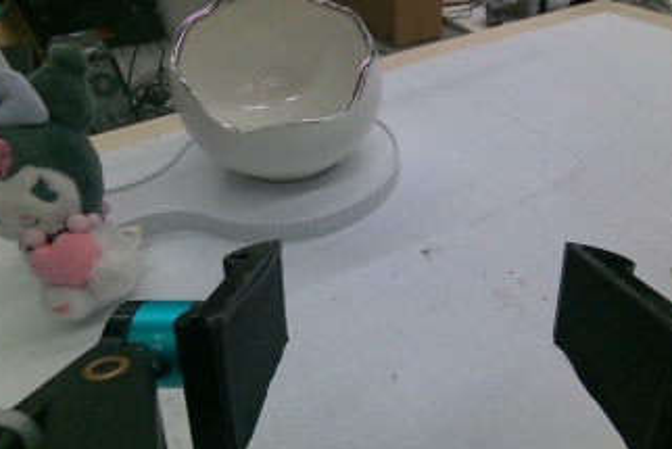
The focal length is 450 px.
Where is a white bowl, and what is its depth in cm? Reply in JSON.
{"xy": [274, 57], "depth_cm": 33.4}
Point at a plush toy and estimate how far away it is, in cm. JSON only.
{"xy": [17, 157], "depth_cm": 20.3}
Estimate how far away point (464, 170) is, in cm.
34.4
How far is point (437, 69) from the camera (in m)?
0.484
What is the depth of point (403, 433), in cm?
19.5
